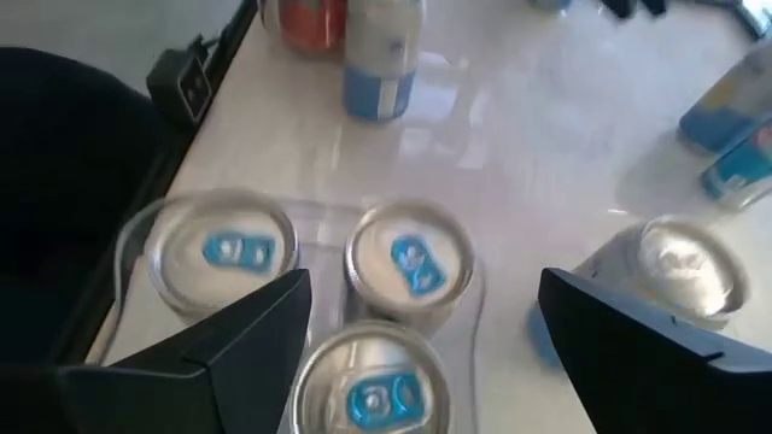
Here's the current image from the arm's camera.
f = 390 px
> The red can near [311, 18] on the left side of the tool?
yes
> The blue can near [736, 180] on the left side of the tool?
no
> The silver can near [664, 261] on the left side of the tool?
no
> how far till the fingertips are even with the silver can near [664, 261]
Roughly 73 millimeters ahead of the tips.
> wrist camera vertical offset from the gripper axis to the red can near [311, 18]
Nudge it 106 millimeters up.
> Looking down the gripper's axis, how far ahead of the tips is the red can near [311, 18]?
Still 334 millimeters.
> Given the gripper's current pointing direction, how far ahead of the fingertips is the blue can near [736, 180]?
Roughly 266 millimeters ahead of the tips.
